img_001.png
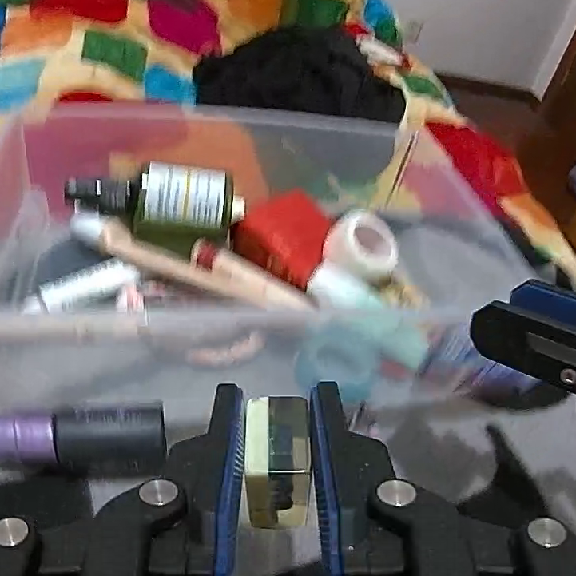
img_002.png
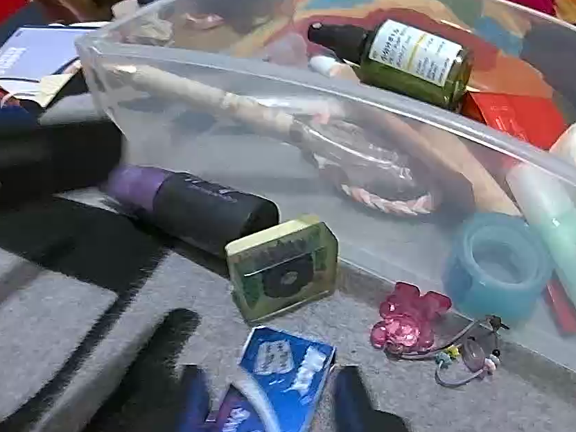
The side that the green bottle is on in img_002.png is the right.
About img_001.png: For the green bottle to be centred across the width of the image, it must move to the right.
